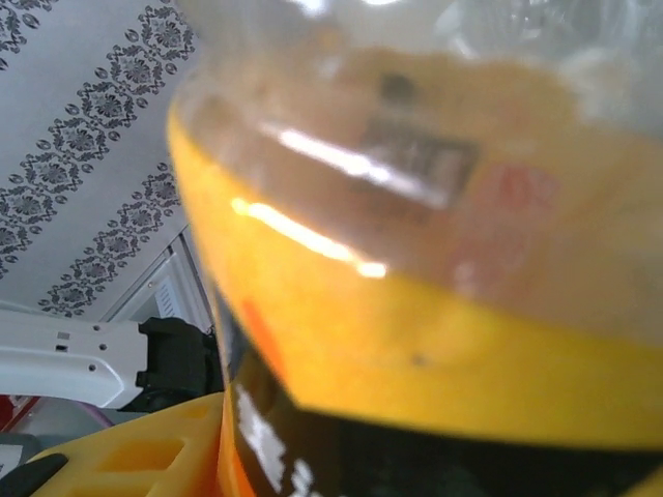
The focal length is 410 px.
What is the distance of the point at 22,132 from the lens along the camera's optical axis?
48.4cm

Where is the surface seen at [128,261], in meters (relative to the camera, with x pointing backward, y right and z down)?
(-0.672, -0.336, 0.014)

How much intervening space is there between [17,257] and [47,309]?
0.116 m

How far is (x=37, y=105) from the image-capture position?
1.559 feet

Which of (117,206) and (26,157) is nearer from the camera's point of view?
(26,157)

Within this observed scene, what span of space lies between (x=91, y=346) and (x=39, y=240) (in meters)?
0.343

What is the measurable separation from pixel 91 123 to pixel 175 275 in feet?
0.805

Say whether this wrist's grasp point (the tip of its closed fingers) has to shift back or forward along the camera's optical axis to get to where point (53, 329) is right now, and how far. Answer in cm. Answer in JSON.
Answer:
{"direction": "forward", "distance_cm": 22.5}

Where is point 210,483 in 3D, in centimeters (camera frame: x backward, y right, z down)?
(-6.5, -1.9, 3.7)

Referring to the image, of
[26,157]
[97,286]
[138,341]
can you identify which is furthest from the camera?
[97,286]

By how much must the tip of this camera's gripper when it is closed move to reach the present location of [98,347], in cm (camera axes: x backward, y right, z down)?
(-24.0, -19.3, 4.3)

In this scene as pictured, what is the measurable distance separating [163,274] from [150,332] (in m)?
0.315

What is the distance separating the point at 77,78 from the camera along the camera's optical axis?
480 mm

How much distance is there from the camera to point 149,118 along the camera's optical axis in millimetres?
549

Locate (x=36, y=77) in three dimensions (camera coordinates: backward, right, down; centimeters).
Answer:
(-46.0, -33.6, -20.1)

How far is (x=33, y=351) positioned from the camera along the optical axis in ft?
0.982

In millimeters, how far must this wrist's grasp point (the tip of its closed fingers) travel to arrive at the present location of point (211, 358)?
358

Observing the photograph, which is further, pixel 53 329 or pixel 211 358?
pixel 211 358

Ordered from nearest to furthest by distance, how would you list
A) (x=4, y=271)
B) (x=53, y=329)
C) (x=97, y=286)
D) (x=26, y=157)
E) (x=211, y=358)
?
(x=53, y=329) → (x=211, y=358) → (x=26, y=157) → (x=4, y=271) → (x=97, y=286)

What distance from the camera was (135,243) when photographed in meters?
0.657

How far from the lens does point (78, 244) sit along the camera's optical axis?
2.001 ft

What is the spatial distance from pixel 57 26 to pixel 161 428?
537 millimetres

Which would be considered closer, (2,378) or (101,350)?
(2,378)

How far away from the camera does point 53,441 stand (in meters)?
0.560

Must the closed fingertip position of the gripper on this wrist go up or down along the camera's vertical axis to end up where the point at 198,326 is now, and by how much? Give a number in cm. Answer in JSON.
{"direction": "down", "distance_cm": 6.7}

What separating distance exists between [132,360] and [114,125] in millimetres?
340

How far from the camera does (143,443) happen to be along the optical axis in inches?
2.77
